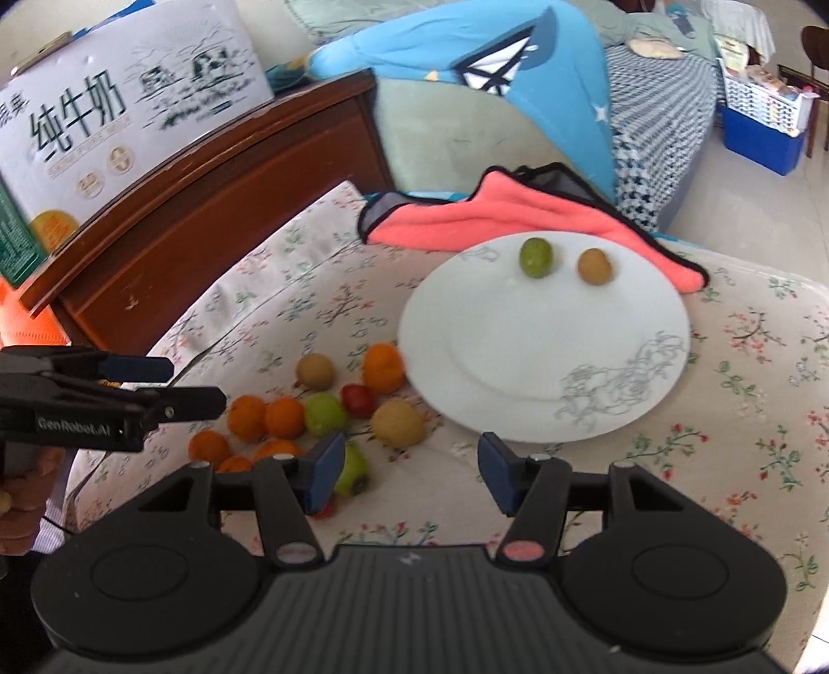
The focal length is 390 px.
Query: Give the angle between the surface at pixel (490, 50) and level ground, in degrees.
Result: 84 degrees
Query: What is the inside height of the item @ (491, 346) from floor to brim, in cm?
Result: 1.3 centimeters
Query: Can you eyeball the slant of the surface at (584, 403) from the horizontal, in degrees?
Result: 18 degrees
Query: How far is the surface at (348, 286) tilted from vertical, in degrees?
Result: 90 degrees
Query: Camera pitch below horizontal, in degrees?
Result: 42 degrees
